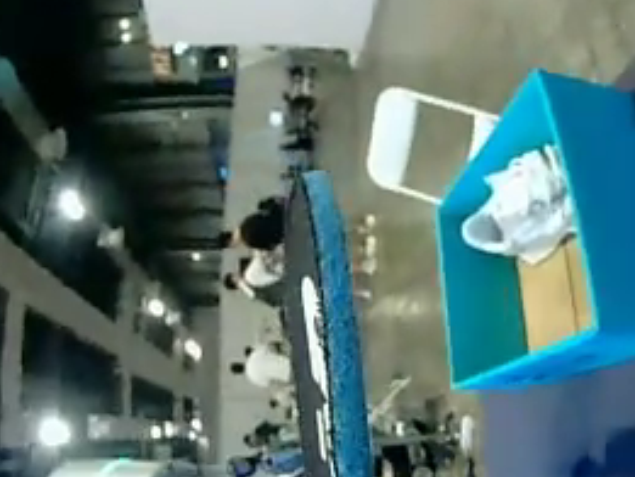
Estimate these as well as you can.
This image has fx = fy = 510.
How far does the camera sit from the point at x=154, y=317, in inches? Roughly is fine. Roughly 289 in.
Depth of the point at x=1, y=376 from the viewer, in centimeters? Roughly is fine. 517 cm.
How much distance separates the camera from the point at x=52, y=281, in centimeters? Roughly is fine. I'd estimate 632 cm.
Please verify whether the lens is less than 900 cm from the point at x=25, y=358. Yes
